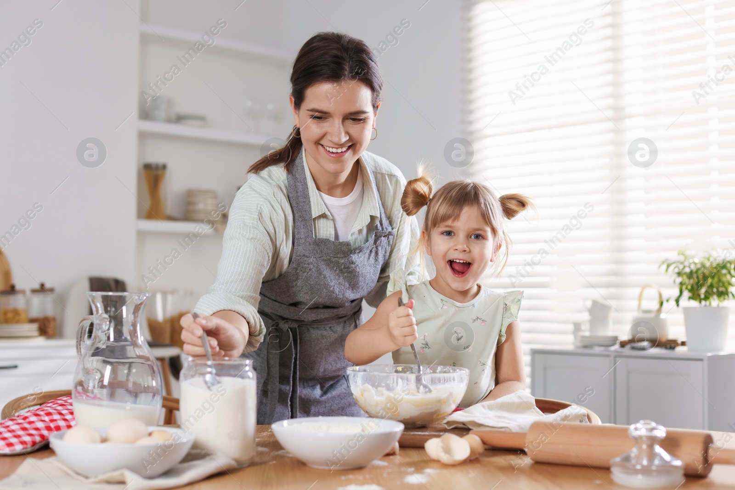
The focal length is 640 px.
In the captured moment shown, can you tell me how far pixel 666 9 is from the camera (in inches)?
113

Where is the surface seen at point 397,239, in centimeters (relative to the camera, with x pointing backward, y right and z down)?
(-169, 8, -2)

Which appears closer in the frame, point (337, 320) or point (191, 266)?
point (337, 320)

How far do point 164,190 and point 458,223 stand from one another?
110 inches

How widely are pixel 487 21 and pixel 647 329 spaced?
5.88 ft

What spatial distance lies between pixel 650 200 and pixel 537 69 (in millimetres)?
882

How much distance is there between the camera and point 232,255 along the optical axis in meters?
1.29

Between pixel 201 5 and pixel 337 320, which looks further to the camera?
pixel 201 5

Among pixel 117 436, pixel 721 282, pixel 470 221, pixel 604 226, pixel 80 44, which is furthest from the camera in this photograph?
pixel 80 44

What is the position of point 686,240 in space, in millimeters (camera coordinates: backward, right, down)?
(-2768, 1372, -20)

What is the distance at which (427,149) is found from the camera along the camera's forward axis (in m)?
3.57

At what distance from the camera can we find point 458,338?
144 cm

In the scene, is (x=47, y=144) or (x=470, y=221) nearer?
(x=470, y=221)

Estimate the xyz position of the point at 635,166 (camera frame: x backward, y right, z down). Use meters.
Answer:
(-2.90, 1.21, -0.35)

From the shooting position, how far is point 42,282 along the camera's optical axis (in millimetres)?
3355

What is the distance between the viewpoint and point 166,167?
3.80 meters

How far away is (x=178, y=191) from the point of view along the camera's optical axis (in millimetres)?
3924

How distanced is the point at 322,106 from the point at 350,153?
0.42 feet

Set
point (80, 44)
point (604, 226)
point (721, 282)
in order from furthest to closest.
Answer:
point (80, 44) → point (604, 226) → point (721, 282)

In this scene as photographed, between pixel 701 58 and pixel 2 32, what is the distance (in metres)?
3.37

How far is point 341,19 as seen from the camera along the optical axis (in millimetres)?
4020

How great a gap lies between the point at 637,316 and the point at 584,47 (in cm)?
130

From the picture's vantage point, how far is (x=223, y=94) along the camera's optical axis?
13.4ft
